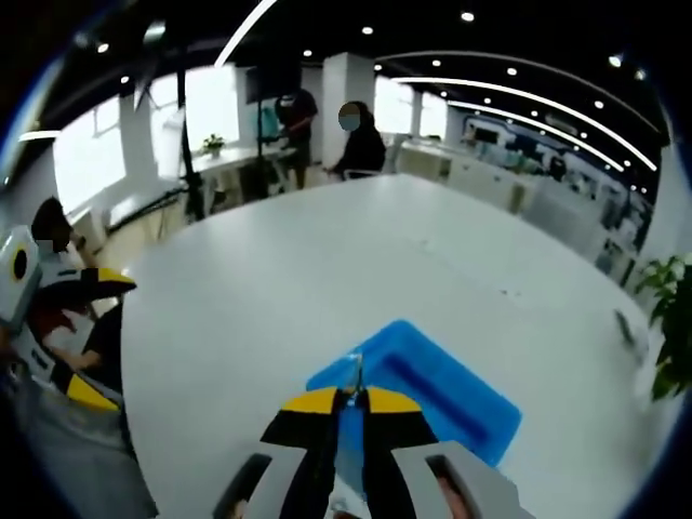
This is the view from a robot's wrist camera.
Of the point at <260, 431> and the point at <501, 372>, the one sitting further away is the point at <501, 372>.
The range from the camera to the point at <389, 122> is 397 cm.
The straight-line distance between the point at <501, 372> and the point at <251, 373> is 31 cm.
